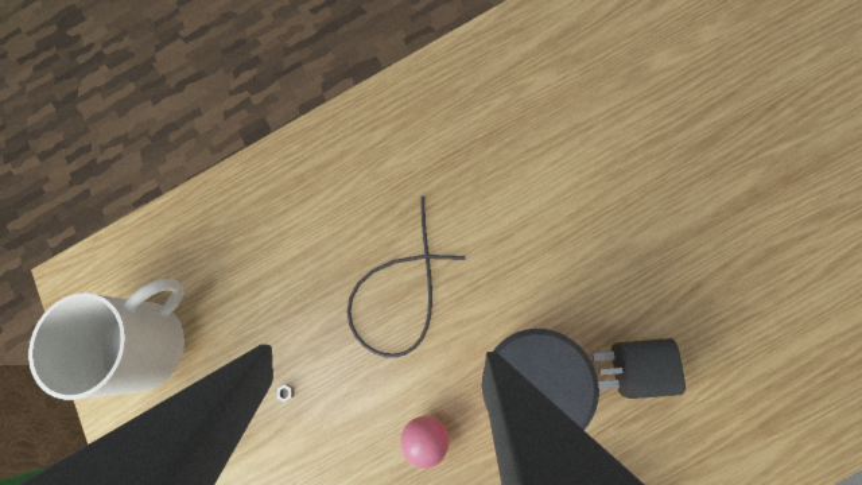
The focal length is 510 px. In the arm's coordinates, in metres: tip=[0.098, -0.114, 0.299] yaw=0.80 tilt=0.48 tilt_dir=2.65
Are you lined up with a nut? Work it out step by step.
Nut: pixel (280, 392)
Where the gripper would land: (466, 356)
Offset right in the image ≈ -0.162 m
Offset up in the image ≈ -0.037 m
Image right, in the arm's axes = (cos(yaw), sin(yaw)) = (cos(0.80), sin(0.80)) = (0.697, 0.717)
Image up, in the arm's axes = (-sin(yaw), cos(yaw)) = (-0.717, 0.697)
Move = offset right × image right + offset up × image up = -0.162 × (0.697, 0.717) + (-0.037) × (-0.717, 0.697) = (-0.086, -0.142) m
Target = tip + move = (0.098, -0.114) + (-0.086, -0.142) = (0.012, -0.256) m
Distance to move = √((-0.086)² + (-0.142)²) = 0.166 m
Lined up (within 0.02 m)? 0.166 ≥ 0.02, so no
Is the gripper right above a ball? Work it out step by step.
Ball: pixel (424, 442)
Where the gripper would land: (466, 356)
Offset right in the image ≈ -0.029 m
Offset up in the image ≈ -0.065 m
Image right, in the arm's axes = (cos(yaw), sin(yaw)) = (cos(0.80), sin(0.80)) = (0.697, 0.717)
Image up, in the arm's axes = (-sin(yaw), cos(yaw)) = (-0.717, 0.697)
Move = offset right × image right + offset up × image up = -0.029 × (0.697, 0.717) + (-0.065) × (-0.717, 0.697) = (0.026, -0.066) m
Target = tip + move = (0.098, -0.114) + (0.026, -0.066) = (0.124, -0.180) m
Distance to move = √(0.026² + (-0.066)²) = 0.071 m
Lined up (within 0.02 m)? 0.071 ≥ 0.02, so no
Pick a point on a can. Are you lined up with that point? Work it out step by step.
Can: pixel (554, 371)
Where the gripper would land: (466, 356)
Offset right in the image ≈ 0.063 m
Offset up in the image ≈ -0.007 m
Image right, in the arm's axes = (cos(yaw), sin(yaw)) = (cos(0.80), sin(0.80)) = (0.697, 0.717)
Image up, in the arm's axes = (-sin(yaw), cos(yaw)) = (-0.717, 0.697)
Move = offset right × image right + offset up × image up = 0.063 × (0.697, 0.717) + (-0.007) × (-0.717, 0.697) = (0.049, 0.040) m
Target = tip + move = (0.098, -0.114) + (0.049, 0.040) = (0.147, -0.074) m
Distance to move = √(0.049² + 0.040²) = 0.063 m
Lined up (within 0.02 m)? 0.063 ≥ 0.02, so no
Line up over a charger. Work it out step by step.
Charger: pixel (644, 368)
Where the gripper would land: (466, 356)
Offset right in the image ≈ 0.136 m
Offset up in the image ≈ -0.005 m
Image right, in the arm's axes = (cos(yaw), sin(yaw)) = (cos(0.80), sin(0.80)) = (0.697, 0.717)
Image up, in the arm's axes = (-sin(yaw), cos(yaw)) = (-0.717, 0.697)
Move = offset right × image right + offset up × image up = 0.136 × (0.697, 0.717) + (-0.005) × (-0.717, 0.697) = (0.098, 0.094) m
Target = tip + move = (0.098, -0.114) + (0.098, 0.094) = (0.196, -0.020) m
Distance to move = √(0.098² + 0.094²) = 0.136 m
Already lined up (within 0.02 m)? 0.136 ≥ 0.02, so no
